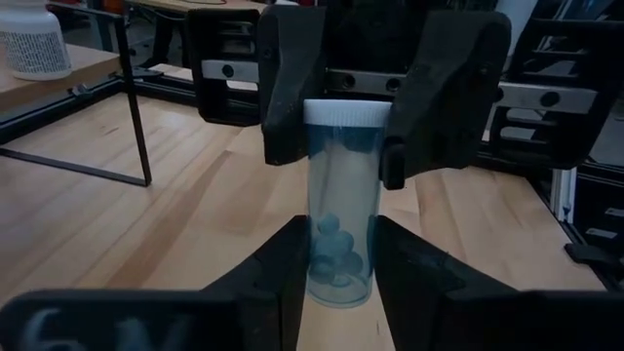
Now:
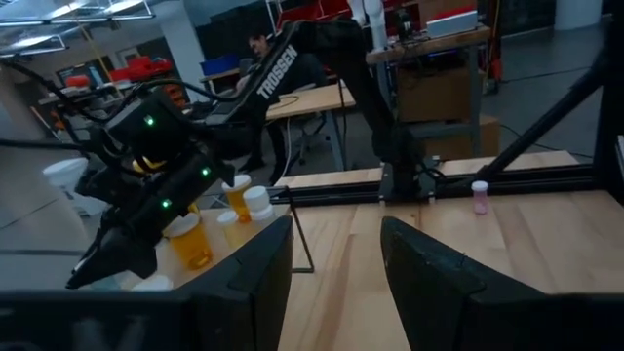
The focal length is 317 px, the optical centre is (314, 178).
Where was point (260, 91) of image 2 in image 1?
out of view
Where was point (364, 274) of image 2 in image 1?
[224, 206]
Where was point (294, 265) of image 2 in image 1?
[122, 170]
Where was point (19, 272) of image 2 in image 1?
out of view
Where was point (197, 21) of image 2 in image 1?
out of view
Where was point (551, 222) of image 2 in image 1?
[471, 197]
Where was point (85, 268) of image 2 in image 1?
moved
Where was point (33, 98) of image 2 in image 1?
out of view
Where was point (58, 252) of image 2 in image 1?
out of view
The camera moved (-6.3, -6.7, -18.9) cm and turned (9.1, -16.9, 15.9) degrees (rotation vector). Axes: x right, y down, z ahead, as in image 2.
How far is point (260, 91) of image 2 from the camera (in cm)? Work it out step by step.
Same point in image 1: out of view, so can't triangulate
Estimated depth: about 43.3 cm
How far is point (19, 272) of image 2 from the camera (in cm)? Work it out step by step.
Same point in image 1: out of view, so can't triangulate
Estimated depth: about 270.2 cm
